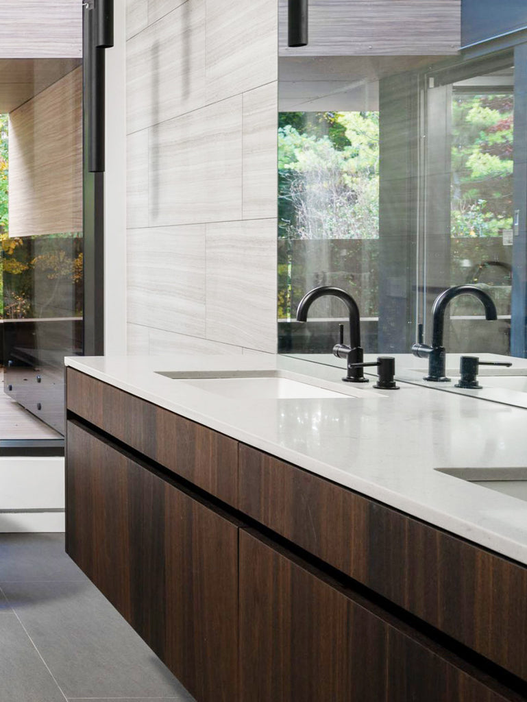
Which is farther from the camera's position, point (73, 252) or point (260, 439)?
point (73, 252)

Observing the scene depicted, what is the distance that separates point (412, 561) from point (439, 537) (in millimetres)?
68

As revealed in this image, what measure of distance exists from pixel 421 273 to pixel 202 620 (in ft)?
2.84

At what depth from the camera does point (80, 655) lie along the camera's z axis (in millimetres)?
2822

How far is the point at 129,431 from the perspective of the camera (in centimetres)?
226

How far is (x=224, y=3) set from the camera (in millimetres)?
3246

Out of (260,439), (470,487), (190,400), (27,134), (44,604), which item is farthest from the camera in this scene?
(27,134)

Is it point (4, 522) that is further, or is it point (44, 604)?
point (4, 522)

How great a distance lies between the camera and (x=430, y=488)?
1.14 metres

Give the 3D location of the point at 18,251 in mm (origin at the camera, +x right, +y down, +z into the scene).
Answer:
(-1084, -441, 4266)

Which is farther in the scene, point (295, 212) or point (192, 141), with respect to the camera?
point (192, 141)

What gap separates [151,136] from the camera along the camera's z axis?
155 inches

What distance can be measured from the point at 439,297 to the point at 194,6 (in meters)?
1.94

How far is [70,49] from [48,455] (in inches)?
69.9

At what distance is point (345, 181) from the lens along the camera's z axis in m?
2.51

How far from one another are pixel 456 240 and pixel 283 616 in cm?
87

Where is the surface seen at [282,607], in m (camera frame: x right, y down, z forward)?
(0.03, 0.39, 1.45)

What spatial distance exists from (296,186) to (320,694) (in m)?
1.79

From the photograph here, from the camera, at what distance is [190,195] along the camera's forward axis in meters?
3.55

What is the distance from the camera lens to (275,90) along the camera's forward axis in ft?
9.59

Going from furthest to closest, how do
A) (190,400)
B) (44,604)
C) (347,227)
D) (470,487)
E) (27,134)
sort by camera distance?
1. (27,134)
2. (44,604)
3. (347,227)
4. (190,400)
5. (470,487)

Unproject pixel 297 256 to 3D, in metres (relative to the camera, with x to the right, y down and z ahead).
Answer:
(0.10, -0.28, 2.84)

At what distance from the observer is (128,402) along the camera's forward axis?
7.38ft
